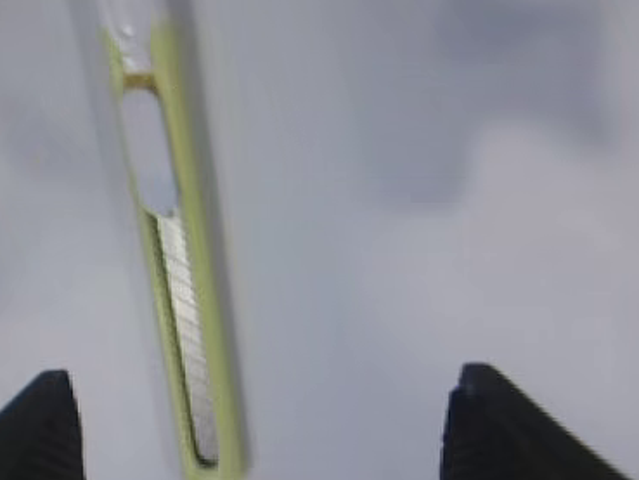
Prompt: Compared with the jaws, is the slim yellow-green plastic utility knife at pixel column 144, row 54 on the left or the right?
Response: left

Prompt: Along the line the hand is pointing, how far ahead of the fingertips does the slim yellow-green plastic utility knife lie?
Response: about 8.0cm

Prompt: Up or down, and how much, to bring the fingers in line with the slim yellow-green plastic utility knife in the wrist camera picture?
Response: up 2.9cm

